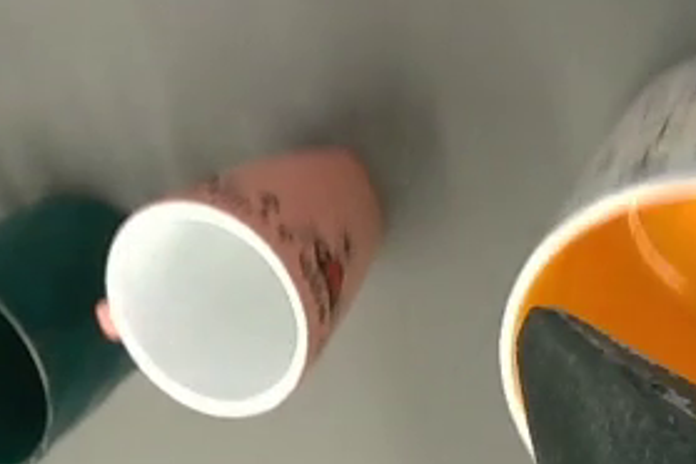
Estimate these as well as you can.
<question>Slicing the image top to bottom at a point between the green mug at (13,285) and the pink mug at (235,273), would the pink mug at (235,273) be in the right or left half?</question>
<answer>right</answer>
<question>If the green mug at (13,285) is handed over to where the pink mug at (235,273) sits, which way does it travel in the image, left or right?</question>
<answer>right</answer>
